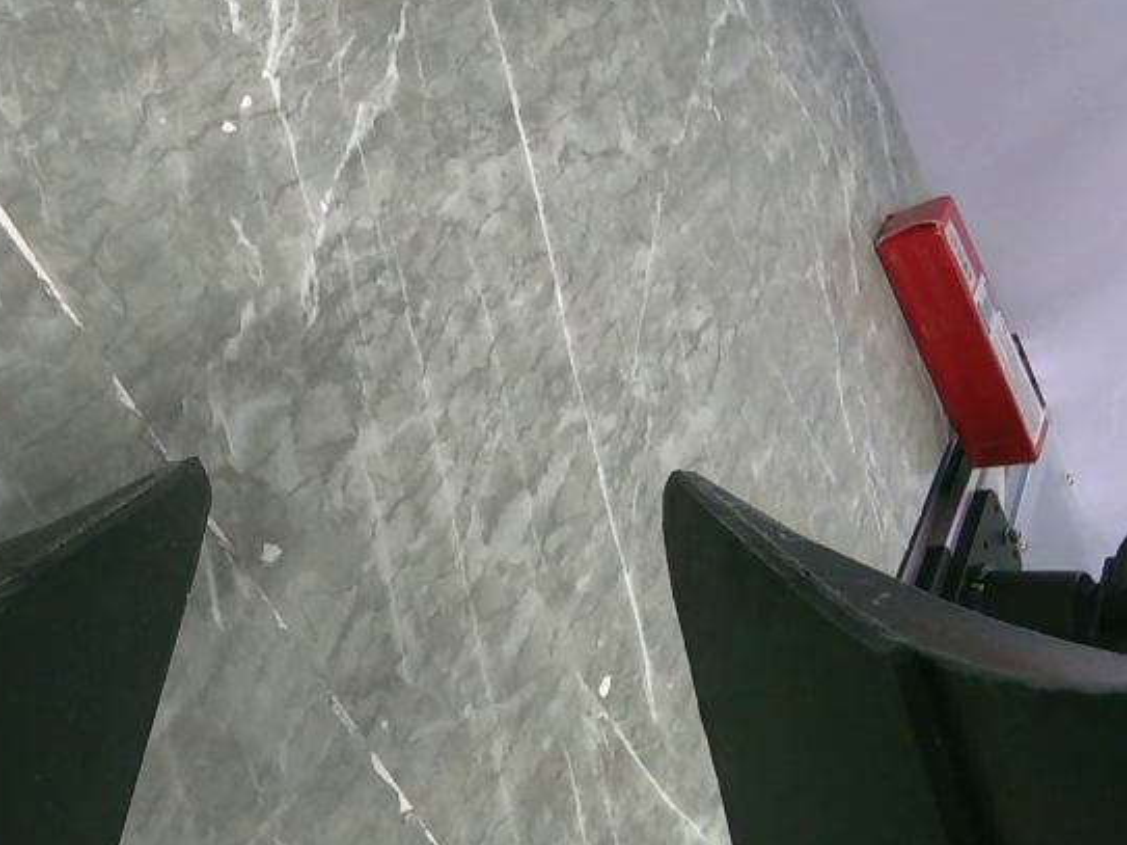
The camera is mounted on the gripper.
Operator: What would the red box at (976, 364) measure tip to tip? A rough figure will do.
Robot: 192 millimeters, roughly.
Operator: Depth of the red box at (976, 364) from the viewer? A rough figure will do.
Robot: Roughly 528 millimeters from the viewpoint.
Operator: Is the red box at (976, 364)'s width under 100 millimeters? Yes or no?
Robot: Yes.
